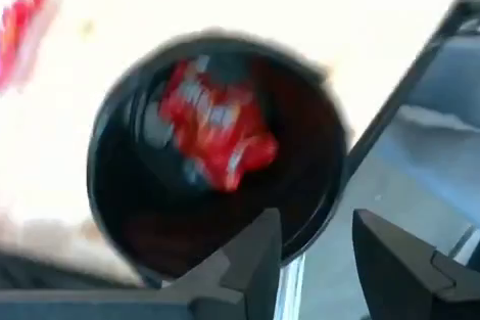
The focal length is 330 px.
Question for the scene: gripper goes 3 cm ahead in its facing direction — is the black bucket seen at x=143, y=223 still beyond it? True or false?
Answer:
True
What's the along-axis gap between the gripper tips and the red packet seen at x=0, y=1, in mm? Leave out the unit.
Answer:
131
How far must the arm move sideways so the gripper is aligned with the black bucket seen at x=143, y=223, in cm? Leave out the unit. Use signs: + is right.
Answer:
-9.7
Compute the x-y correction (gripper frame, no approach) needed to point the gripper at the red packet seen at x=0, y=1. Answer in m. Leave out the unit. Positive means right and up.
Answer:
[-0.191, 0.081]
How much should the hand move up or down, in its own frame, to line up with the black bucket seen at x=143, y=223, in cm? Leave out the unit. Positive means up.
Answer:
-4.5
